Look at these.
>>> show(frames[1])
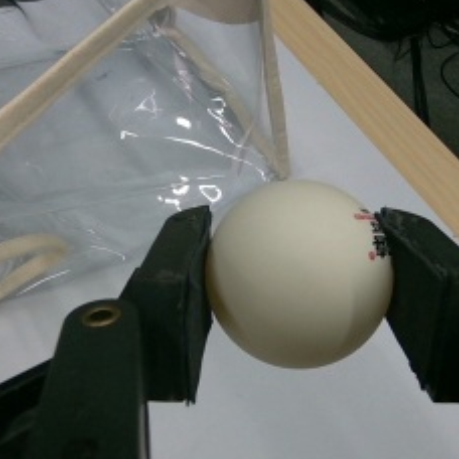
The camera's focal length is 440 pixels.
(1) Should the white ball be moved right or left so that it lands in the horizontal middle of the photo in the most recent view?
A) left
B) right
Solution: A
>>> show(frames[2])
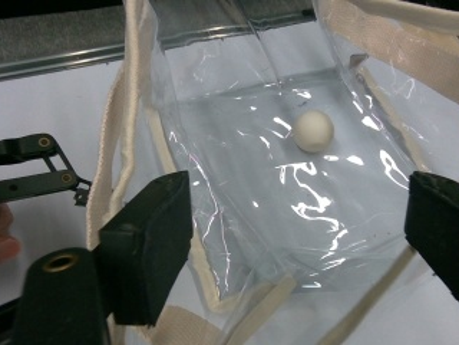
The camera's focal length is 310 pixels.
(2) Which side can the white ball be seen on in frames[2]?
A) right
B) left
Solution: A
